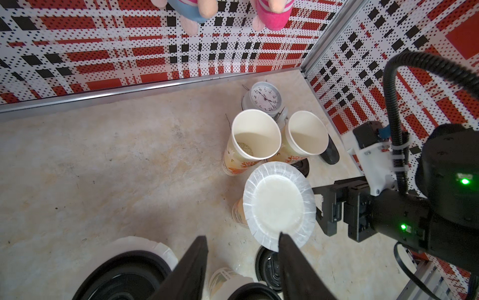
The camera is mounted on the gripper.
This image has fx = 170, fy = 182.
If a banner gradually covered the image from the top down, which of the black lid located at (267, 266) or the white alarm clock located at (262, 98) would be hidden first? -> The white alarm clock
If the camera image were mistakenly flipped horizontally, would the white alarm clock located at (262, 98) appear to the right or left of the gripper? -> Left
